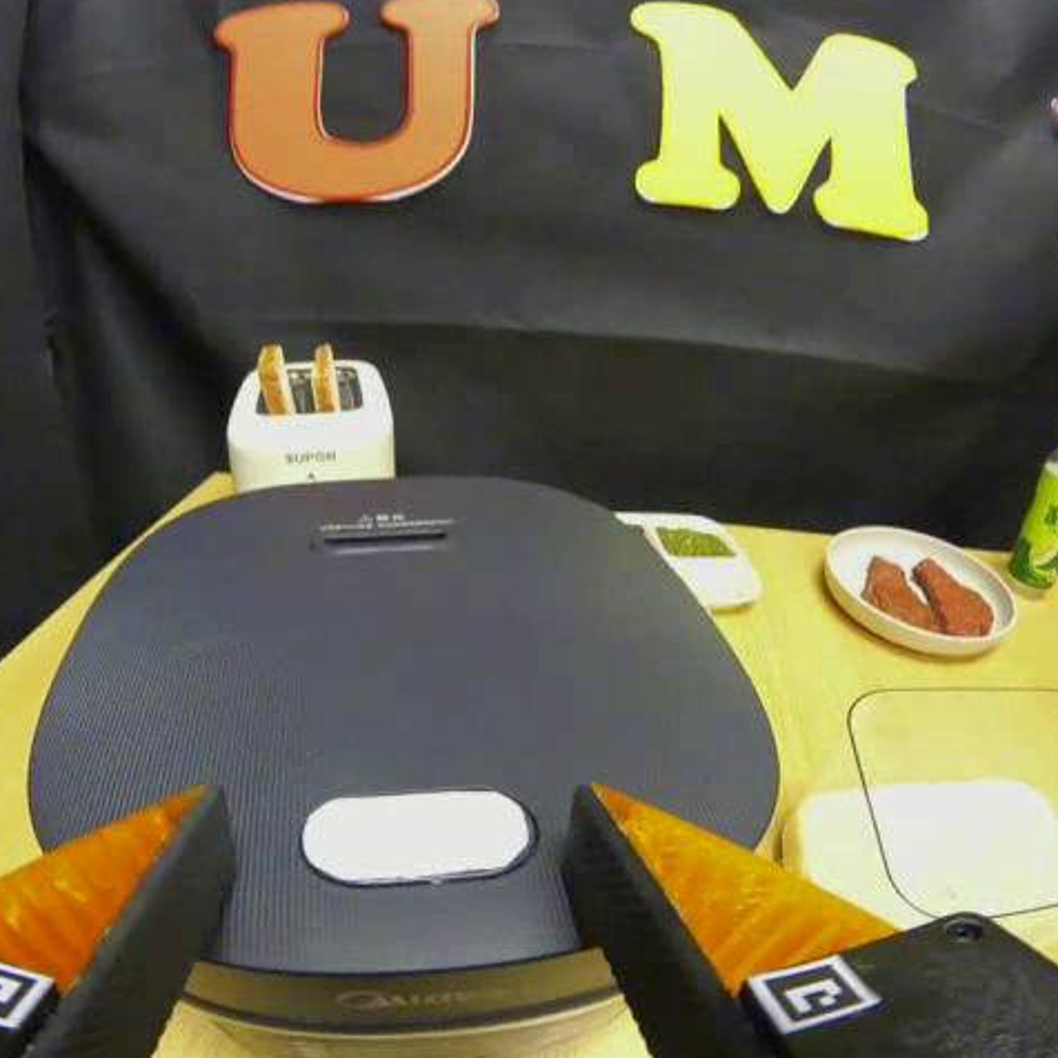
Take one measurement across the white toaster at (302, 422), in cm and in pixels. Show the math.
Real size ≈ 12.0 cm
Opposite edges: (227, 430), (392, 413)
Size in pixels = √((392 − 227)² + (430 − 413)²) = 166 px
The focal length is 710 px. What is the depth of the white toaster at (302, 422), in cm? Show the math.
Distance from the camera = focal length × real size / size in pixels = 710 × 12.0 / 166 = 51.3 cm
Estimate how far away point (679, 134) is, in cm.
58.9
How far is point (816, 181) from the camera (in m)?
0.583
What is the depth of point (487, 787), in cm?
14.7
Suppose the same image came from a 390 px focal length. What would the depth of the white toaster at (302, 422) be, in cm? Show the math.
Distance from the camera = focal length × real size / size in pixels = 390 × 12.0 / 166 = 28.2 cm
